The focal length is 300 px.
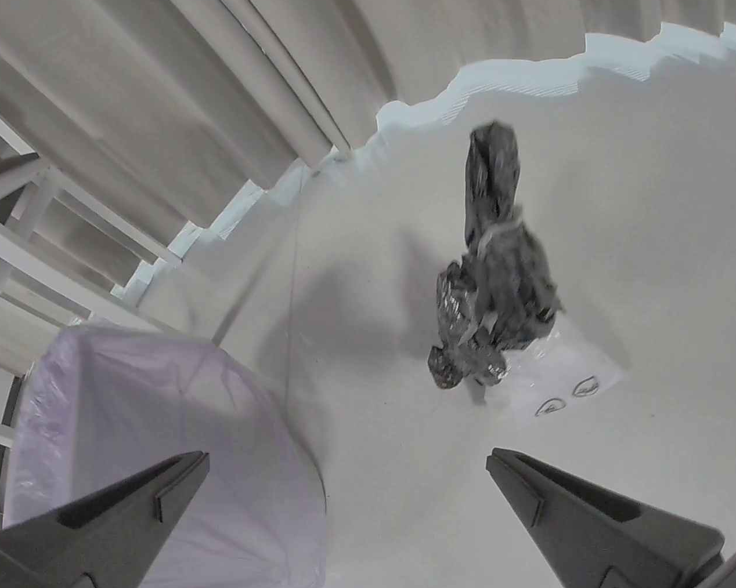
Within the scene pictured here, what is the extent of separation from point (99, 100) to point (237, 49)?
0.310 metres

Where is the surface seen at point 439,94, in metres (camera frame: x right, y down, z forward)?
(0.132, -0.356, 0.479)

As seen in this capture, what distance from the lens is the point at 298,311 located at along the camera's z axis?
16.12 inches

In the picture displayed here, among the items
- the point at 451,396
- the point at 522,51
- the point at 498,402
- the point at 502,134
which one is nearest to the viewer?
the point at 502,134

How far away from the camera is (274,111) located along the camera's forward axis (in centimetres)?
44.3

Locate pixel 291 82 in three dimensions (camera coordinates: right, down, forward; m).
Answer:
(-0.113, -0.330, 0.402)

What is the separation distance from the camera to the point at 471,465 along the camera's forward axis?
8.94 inches

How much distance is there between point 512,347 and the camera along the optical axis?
0.496 feet

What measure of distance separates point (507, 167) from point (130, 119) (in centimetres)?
67.0

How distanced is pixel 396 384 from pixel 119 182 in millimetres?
786

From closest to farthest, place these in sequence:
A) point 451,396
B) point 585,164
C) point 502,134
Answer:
point 502,134
point 451,396
point 585,164

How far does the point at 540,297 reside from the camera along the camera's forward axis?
0.128 m

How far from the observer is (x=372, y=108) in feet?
1.573

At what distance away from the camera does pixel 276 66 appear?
0.383 m

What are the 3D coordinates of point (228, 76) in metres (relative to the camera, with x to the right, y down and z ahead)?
(-0.240, -0.392, 0.435)

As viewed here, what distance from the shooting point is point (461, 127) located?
0.455 meters

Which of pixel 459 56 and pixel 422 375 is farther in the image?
pixel 459 56

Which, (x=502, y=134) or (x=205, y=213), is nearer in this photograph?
(x=502, y=134)

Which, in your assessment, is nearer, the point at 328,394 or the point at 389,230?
the point at 328,394

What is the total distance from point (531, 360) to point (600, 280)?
0.141 meters

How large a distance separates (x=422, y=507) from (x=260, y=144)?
2.035 ft

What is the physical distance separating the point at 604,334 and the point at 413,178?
0.328m

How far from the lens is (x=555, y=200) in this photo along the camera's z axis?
0.313 meters
